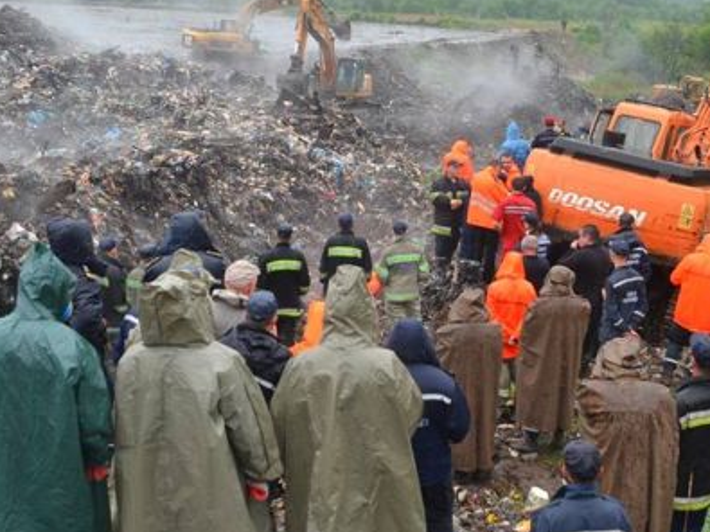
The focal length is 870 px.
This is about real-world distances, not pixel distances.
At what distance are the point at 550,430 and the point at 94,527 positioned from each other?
3.76 meters

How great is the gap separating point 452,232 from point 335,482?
257 inches

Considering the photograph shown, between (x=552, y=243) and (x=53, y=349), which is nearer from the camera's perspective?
(x=53, y=349)

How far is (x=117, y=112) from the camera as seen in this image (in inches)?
586

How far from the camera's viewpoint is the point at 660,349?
901 cm

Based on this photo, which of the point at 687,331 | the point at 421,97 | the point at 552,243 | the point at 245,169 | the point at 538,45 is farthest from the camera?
the point at 538,45

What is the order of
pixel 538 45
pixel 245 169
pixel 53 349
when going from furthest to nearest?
pixel 538 45 → pixel 245 169 → pixel 53 349

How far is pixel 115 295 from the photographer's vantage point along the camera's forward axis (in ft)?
21.7

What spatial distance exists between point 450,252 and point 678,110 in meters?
3.38

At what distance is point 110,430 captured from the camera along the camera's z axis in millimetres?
3843

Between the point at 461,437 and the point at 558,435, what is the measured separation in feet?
8.50

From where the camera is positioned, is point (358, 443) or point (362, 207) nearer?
point (358, 443)

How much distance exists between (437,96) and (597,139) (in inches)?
564

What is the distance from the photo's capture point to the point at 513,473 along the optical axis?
6453 millimetres

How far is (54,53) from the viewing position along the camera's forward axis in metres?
20.4

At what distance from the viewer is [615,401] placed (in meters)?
4.41

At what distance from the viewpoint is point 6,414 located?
3.77 metres

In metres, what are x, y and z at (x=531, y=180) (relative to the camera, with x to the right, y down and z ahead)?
(1.91, -0.93, 9.35)

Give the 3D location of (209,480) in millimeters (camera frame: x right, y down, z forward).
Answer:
(-608, 904, 3787)

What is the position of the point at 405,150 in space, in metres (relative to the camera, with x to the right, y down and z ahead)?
(1.01, -2.31, 17.35)

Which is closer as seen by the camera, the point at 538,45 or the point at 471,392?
the point at 471,392

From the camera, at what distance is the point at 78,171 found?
11.0 m

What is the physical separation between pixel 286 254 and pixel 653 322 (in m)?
4.44
